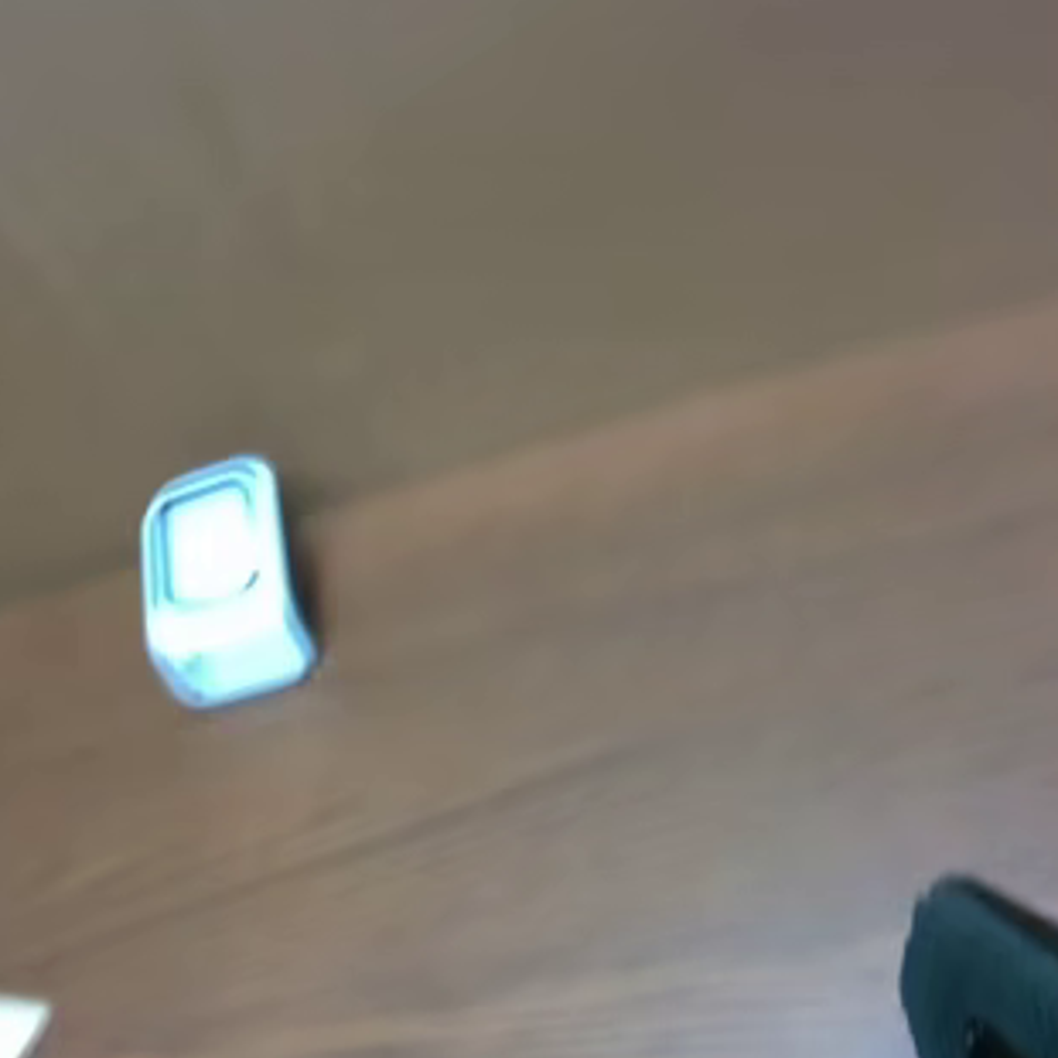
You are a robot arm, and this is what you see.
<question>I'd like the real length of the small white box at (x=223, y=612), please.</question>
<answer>14.4 cm.</answer>
